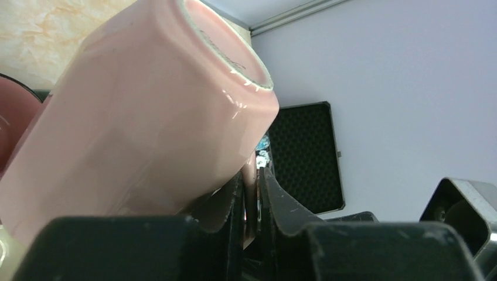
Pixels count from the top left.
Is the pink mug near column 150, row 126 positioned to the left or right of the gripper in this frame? For the pink mug near column 150, row 126, it's left.
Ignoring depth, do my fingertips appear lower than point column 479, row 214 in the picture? No.
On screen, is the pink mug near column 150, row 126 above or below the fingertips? The pink mug near column 150, row 126 appears above the fingertips in the camera image.
